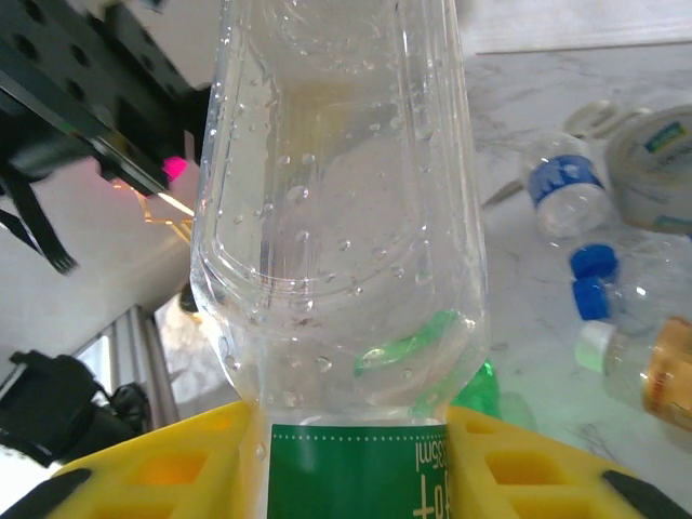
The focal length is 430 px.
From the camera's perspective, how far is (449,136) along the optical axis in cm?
8.2

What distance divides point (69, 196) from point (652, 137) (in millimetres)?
704

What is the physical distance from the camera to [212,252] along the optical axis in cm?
8.0

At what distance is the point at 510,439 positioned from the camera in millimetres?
74

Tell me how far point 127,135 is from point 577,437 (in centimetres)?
29.5

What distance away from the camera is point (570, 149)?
1.192ft

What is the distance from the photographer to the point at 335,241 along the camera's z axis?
0.254ft

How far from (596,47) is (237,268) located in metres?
0.679

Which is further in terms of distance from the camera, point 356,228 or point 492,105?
point 492,105

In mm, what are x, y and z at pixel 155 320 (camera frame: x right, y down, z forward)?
(-298, 90, 663)

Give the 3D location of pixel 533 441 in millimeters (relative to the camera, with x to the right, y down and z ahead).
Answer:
(32, 31, 73)

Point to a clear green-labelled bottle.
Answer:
(336,216)

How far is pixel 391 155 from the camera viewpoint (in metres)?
0.082

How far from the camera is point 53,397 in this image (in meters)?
0.378

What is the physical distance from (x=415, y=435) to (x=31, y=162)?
0.523 ft

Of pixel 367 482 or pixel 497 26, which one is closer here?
pixel 367 482

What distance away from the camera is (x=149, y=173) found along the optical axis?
0.169 m

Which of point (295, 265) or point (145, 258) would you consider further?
point (145, 258)
